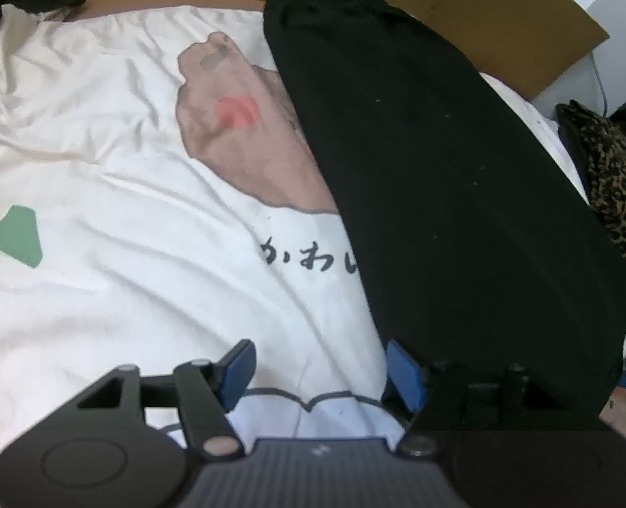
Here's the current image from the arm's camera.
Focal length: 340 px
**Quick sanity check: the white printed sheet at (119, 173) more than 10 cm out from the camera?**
Yes

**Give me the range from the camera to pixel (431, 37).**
32.9 cm

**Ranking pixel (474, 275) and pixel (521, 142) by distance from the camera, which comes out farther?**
Pixel (521, 142)

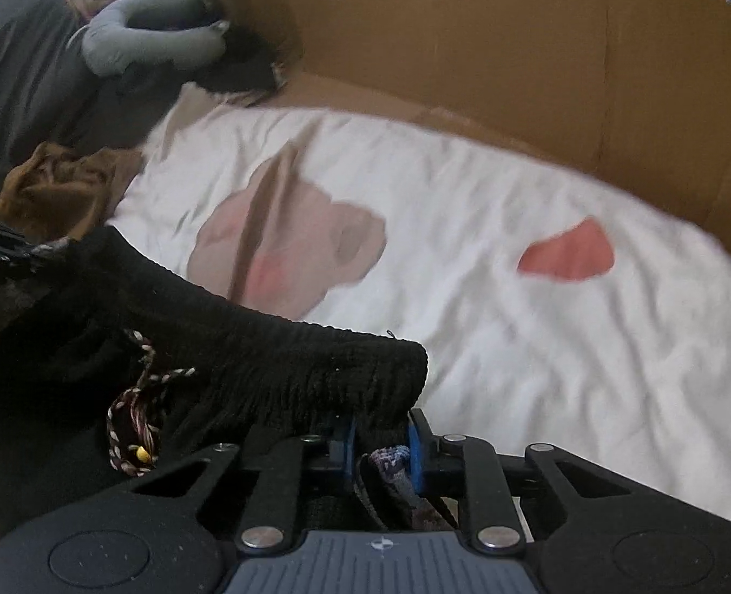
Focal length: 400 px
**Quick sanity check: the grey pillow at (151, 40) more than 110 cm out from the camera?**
No

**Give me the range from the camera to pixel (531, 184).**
31.7 cm

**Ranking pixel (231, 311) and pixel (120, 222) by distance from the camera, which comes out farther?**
Pixel (120, 222)

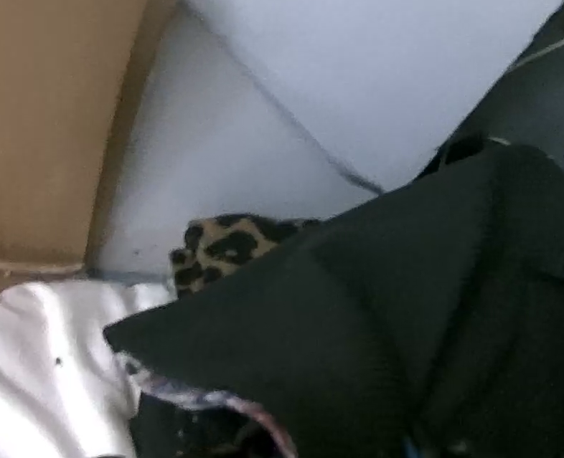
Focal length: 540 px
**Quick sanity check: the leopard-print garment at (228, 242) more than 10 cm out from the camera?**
Yes

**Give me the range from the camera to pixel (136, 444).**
22.8 cm

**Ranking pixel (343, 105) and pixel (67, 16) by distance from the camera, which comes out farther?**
Pixel (343, 105)

